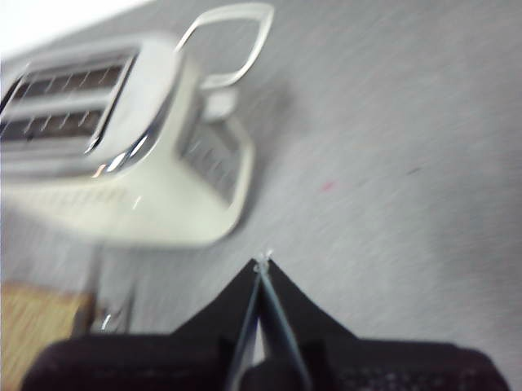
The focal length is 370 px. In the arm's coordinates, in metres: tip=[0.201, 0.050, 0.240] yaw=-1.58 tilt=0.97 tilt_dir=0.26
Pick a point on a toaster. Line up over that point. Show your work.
Toaster: at (127, 150)
Spot straight below the gripper: (360, 354)
Error right in the image ≈ -0.126 m
Error up in the image ≈ 0.120 m
Image right, in the arm's axes = (cos(yaw), sin(yaw)) = (cos(-1.58), sin(-1.58)) = (-0.009, -1.000)
Image up, in the arm's axes = (-sin(yaw), cos(yaw)) = (1.000, -0.009)
Move = error right * image right + error up * image up = -0.126 * (-0.009, -1.000) + 0.120 * (1.000, -0.009) = (0.121, 0.125) m
Target = tip + move = (0.201, 0.050) + (0.121, 0.125) = (0.322, 0.175) m
Distance to move = sqrt(0.121^2 + 0.125^2) = 0.174 m
Lined up before the move (within 0.02 m)? 0.174 >= 0.02, so no
